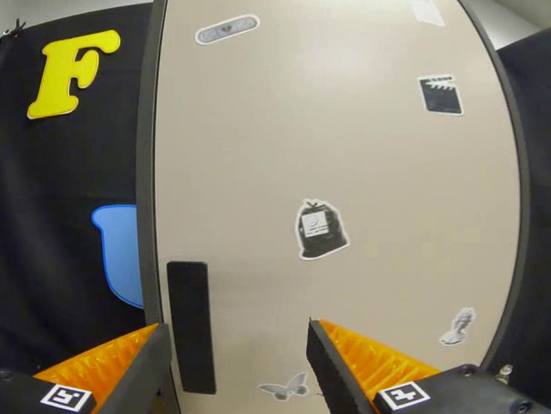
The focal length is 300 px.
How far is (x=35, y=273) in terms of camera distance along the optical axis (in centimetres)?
53.4

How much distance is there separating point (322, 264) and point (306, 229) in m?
0.037

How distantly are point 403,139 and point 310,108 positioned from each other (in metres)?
0.091

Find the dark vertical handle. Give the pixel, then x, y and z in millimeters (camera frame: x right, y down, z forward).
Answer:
(191, 327), at (-71, 123, 236)

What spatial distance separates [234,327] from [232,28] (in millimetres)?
323

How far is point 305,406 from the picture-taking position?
9.45 inches

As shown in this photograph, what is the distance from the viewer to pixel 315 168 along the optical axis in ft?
0.806

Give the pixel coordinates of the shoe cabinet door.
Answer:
(332, 164)

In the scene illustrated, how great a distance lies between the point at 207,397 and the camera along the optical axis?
0.769 ft

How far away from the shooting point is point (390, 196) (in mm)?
247

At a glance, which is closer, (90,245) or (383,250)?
(383,250)

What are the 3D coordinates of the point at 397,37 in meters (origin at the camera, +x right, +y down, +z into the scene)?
(0.135, -0.200, 0.248)

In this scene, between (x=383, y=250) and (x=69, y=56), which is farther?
(x=69, y=56)

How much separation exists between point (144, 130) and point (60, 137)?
0.542 metres

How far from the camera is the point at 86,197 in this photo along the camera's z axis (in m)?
0.593

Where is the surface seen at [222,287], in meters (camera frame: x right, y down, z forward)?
(-0.043, 0.078, 0.241)

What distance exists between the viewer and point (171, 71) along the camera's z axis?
24.1 cm

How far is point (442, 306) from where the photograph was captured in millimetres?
249
